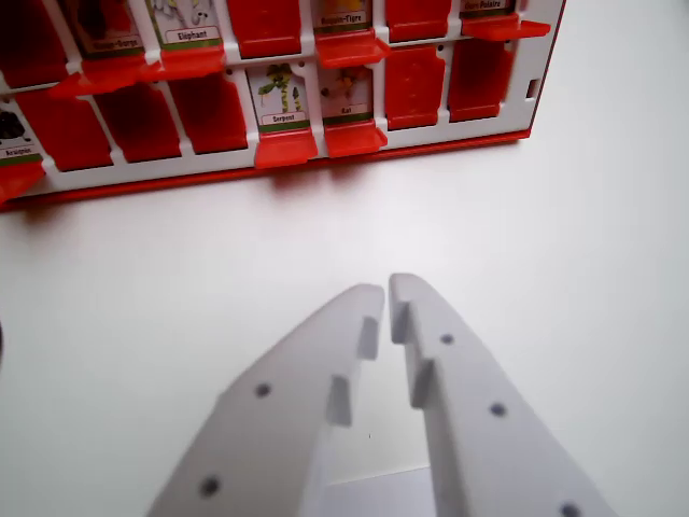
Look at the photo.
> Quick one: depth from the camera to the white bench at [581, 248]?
19.8 centimeters
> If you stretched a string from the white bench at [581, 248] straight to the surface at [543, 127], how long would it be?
7.0 centimeters
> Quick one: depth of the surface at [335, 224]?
19.6 centimeters
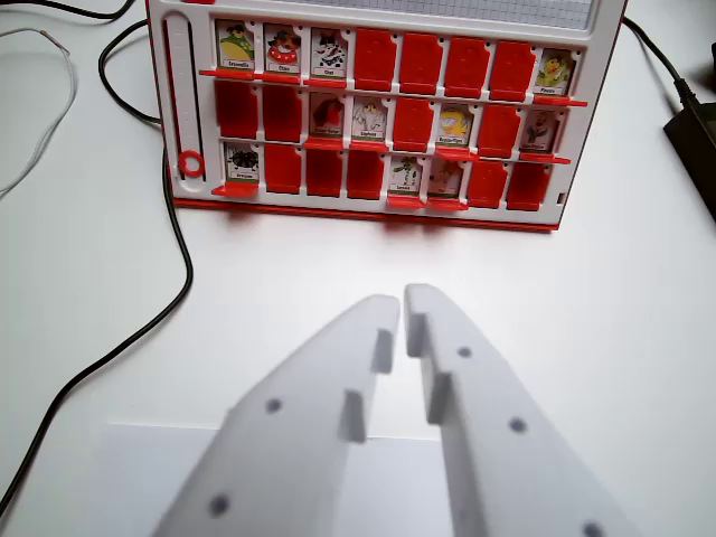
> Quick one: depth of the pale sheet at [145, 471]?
23.2 centimeters
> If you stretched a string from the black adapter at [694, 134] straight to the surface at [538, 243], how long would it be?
17.9 centimeters
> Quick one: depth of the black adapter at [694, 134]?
33.9 centimeters
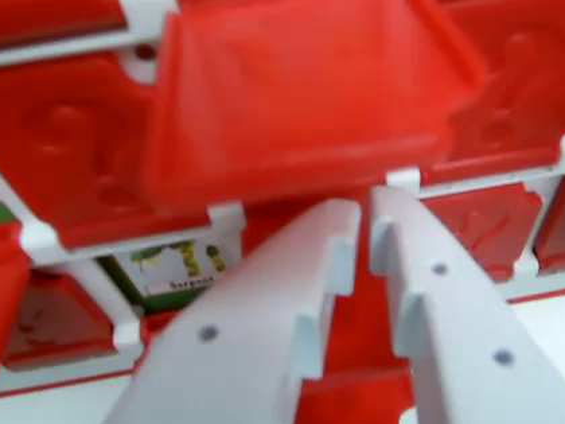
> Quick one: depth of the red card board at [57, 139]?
6.7 centimeters
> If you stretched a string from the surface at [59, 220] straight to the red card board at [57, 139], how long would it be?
1.8 centimeters
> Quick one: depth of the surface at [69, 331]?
11.0 centimeters
